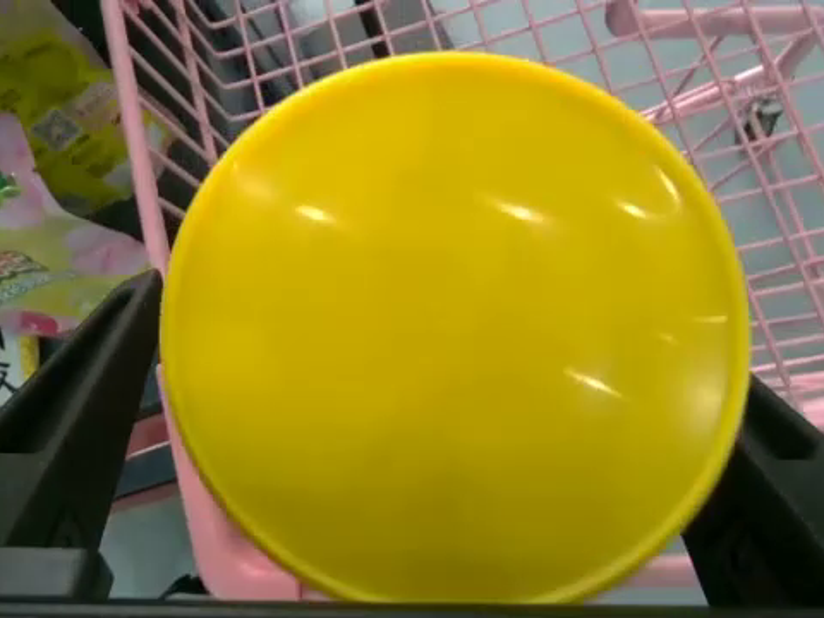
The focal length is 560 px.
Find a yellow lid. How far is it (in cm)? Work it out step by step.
Location: (448, 318)
Edges: (162, 302), (745, 302)
Size in the image = 745 - 162 = 583 px
True size ≈ 6.7 cm
Distance = focal length · true size / size in the image = 560 · 6.7 / 583 = 6.4 cm
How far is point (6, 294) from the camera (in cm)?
33.4
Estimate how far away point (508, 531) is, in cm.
6.4
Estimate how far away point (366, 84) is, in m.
0.07
